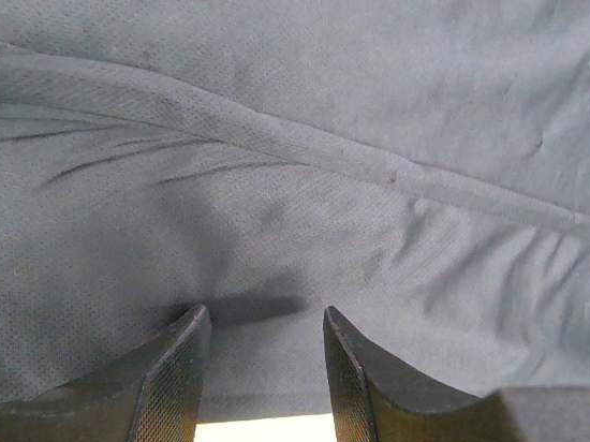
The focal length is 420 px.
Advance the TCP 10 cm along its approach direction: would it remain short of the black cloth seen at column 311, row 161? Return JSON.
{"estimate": false}

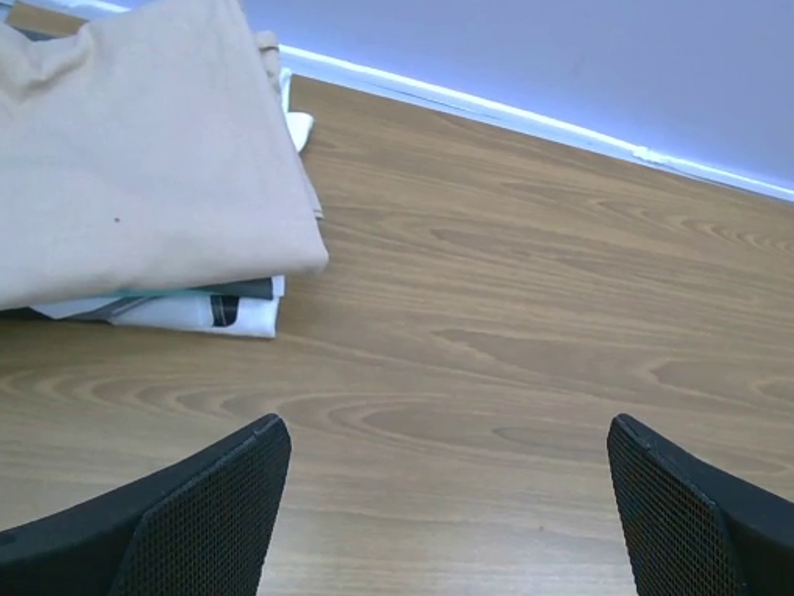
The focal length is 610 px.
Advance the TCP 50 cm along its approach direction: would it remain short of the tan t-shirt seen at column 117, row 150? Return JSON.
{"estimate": false}

